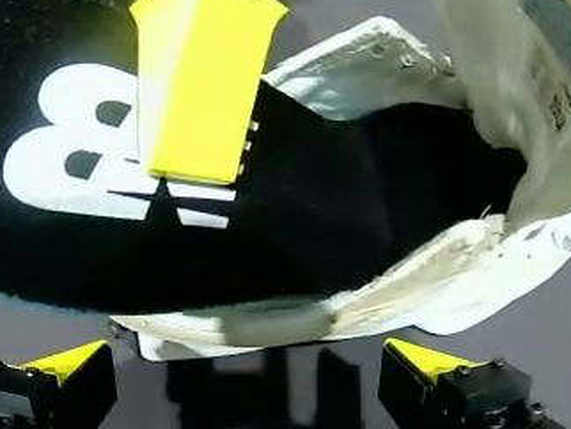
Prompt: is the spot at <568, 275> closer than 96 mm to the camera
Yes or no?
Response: no

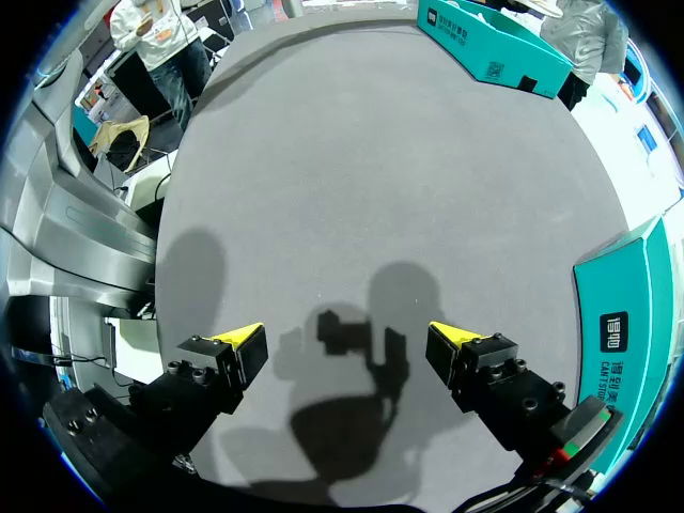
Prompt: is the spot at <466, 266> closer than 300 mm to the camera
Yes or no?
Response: yes

